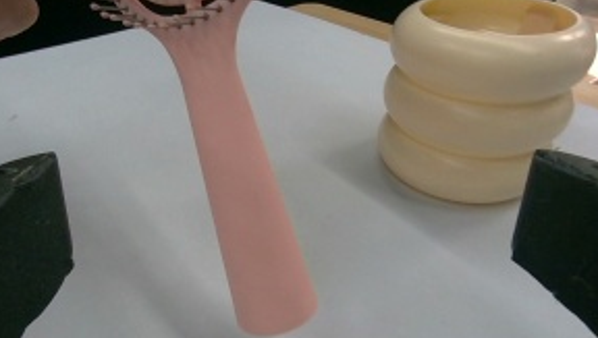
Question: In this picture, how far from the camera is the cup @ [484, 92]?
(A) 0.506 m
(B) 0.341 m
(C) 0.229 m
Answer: (C) 0.229 m

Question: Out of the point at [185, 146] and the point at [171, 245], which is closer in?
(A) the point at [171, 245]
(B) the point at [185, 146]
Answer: (A) the point at [171, 245]

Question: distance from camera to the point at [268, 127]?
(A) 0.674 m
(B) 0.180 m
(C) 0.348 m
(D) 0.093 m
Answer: (C) 0.348 m

